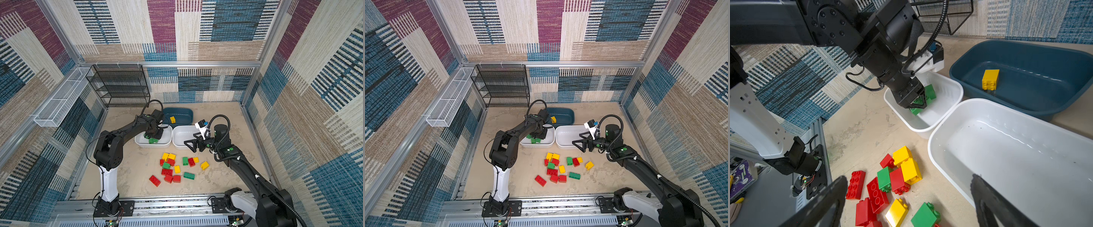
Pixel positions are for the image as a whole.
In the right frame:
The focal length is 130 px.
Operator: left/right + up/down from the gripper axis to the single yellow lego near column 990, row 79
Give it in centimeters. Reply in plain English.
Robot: 21.0 cm to the right and 1.0 cm up in the gripper's frame.
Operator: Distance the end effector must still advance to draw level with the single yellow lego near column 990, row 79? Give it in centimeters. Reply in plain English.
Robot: It's 26.1 cm.
